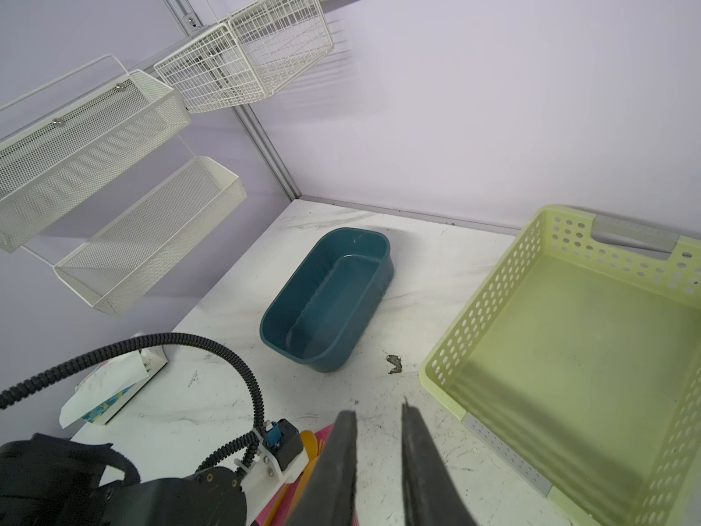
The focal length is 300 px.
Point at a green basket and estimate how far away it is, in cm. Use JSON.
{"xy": [582, 362], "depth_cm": 34.9}
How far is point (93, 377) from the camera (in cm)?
54.5
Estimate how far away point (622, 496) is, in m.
0.272
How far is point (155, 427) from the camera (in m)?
0.515
